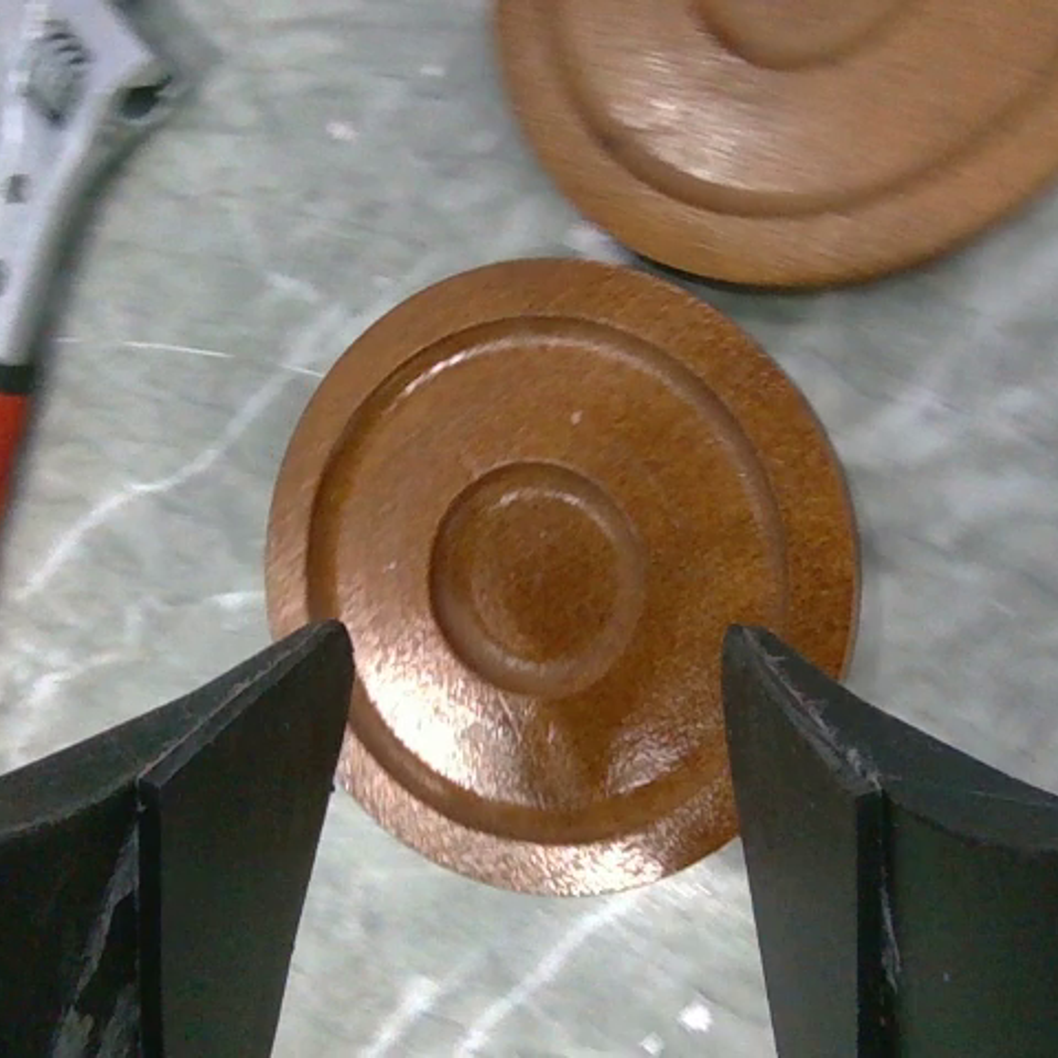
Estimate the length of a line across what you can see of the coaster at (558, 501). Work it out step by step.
True size: about 10.5 cm
Opposite edges: (384, 825), (721, 316)
Apparent size = sqrt((721 - 384)^2 + (825 - 316)^2) = 610 px
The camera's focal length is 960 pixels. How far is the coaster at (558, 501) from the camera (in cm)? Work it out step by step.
Distance = focal length * true size / apparent size = 960 * 10.5 / 610 = 16.5 cm
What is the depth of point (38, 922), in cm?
6.4
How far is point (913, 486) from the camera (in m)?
0.153
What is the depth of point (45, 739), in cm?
22.5
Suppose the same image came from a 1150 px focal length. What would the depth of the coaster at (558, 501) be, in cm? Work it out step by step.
Distance = focal length * true size / apparent size = 1150 * 10.5 / 610 = 19.8 cm
